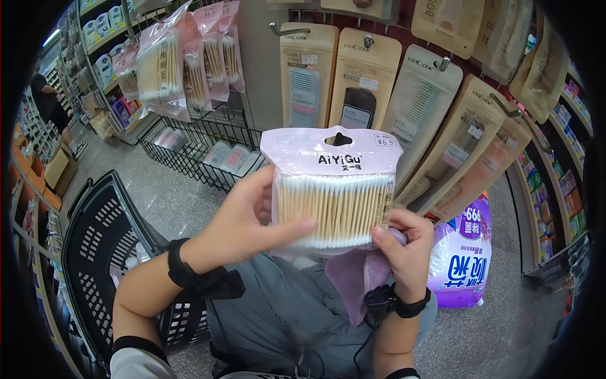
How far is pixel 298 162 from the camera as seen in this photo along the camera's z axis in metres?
0.17

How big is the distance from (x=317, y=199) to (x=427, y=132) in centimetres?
17.0

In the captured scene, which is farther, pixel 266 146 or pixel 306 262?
pixel 306 262

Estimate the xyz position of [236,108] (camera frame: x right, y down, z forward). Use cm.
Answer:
(-14.0, -16.2, 35.8)

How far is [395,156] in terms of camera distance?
182 millimetres

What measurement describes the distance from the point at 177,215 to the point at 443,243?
3.286 ft

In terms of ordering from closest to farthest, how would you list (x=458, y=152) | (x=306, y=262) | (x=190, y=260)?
(x=190, y=260), (x=458, y=152), (x=306, y=262)

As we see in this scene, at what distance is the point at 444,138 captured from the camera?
201 mm

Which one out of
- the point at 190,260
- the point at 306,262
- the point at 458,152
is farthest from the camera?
the point at 306,262

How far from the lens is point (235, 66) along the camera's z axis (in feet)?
0.80

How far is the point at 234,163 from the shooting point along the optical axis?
0.42 m

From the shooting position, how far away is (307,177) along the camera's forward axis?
169 mm

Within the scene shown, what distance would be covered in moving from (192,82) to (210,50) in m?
0.05

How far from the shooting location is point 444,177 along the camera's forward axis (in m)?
0.24

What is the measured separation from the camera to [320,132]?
0.18 meters

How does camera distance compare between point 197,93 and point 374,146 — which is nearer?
point 374,146

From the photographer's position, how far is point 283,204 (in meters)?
0.18

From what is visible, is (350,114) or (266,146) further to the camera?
(350,114)

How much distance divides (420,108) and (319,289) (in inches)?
18.45

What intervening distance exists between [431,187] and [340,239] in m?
0.20

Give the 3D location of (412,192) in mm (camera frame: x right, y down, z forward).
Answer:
(188, 9, 301)

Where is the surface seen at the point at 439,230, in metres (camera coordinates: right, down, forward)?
(0.420, 0.134, 0.488)

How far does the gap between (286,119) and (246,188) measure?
16.8 cm
